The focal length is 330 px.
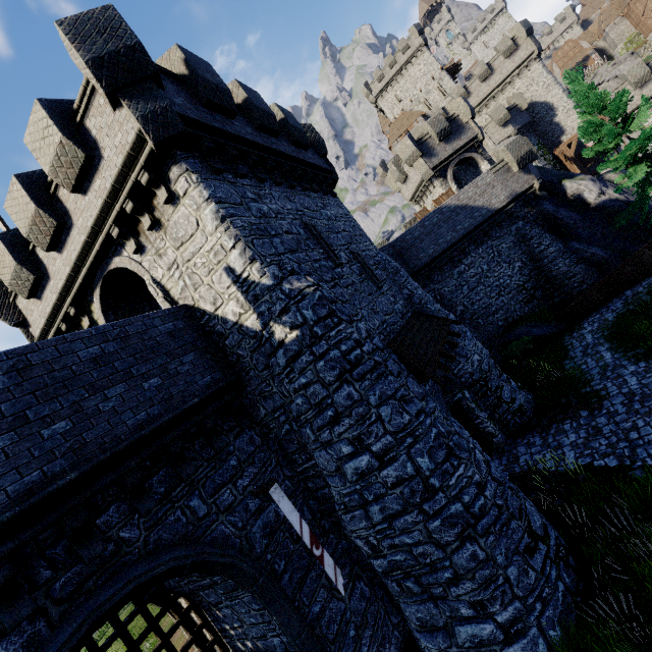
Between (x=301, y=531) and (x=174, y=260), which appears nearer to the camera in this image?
(x=301, y=531)

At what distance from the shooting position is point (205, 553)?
6395mm

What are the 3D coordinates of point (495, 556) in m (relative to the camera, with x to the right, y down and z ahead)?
(3.54, 4.82, 6.81)

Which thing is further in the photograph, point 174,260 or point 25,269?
point 25,269

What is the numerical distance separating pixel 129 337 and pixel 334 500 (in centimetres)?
672

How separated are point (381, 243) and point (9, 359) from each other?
938 inches

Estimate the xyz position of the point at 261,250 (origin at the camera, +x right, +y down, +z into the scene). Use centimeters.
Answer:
(-163, -192, 823)

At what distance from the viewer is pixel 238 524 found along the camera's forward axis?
24.3ft

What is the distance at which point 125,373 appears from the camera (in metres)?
6.98

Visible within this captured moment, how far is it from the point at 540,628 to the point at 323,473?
539 centimetres

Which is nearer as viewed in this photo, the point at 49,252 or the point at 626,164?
the point at 49,252

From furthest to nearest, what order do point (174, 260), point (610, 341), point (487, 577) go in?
1. point (610, 341)
2. point (174, 260)
3. point (487, 577)

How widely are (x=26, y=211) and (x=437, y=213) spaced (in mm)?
20762

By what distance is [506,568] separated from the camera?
6816 millimetres

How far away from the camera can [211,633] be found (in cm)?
831

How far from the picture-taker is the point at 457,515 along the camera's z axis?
22.6 feet

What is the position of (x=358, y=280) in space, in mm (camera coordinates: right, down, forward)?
(1164, -1645, 11828)

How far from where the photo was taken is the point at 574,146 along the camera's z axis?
1312 inches

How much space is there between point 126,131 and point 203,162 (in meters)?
1.78

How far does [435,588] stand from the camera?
7.26 meters

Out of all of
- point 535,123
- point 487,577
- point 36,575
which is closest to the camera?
point 36,575

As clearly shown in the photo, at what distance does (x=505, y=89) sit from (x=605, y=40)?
4950 centimetres

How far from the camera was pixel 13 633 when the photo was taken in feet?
14.7
